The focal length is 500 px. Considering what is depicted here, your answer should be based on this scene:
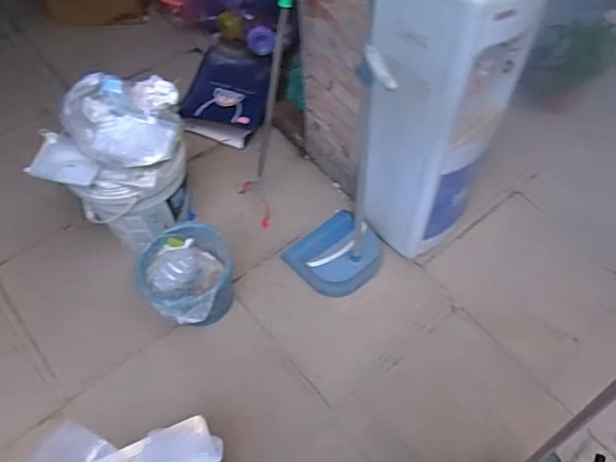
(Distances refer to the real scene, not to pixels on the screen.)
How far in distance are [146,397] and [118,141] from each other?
68.2 centimetres

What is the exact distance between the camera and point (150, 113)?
1.304 m

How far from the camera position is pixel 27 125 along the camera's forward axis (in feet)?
6.660

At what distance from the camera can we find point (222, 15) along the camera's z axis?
209.0 centimetres

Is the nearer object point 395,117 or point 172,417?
point 395,117

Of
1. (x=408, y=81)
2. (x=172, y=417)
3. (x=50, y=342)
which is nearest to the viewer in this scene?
(x=408, y=81)

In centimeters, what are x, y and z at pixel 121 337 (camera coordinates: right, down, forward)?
(-52.7, 30.8, 154.7)

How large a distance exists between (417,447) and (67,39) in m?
2.000

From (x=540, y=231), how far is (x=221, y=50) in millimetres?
1430

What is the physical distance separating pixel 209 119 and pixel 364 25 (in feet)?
2.816

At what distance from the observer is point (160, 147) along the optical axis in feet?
4.339

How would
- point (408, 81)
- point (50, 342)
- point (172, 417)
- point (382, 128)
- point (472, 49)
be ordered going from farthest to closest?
1. point (50, 342)
2. point (172, 417)
3. point (382, 128)
4. point (408, 81)
5. point (472, 49)

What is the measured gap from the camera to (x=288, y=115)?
184.0 centimetres

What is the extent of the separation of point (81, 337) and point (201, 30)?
136.6 centimetres

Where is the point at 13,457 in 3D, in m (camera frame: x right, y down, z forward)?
(-0.688, 0.538, 1.312)

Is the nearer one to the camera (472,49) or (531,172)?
(472,49)

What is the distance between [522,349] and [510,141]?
0.849 metres

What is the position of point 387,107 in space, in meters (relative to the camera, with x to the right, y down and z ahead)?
(0.197, -0.304, 1.217)

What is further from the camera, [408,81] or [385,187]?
[385,187]

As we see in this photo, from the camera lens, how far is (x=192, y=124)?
6.126 feet

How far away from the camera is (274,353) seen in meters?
1.473

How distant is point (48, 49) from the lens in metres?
2.169

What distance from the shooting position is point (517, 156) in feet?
6.218
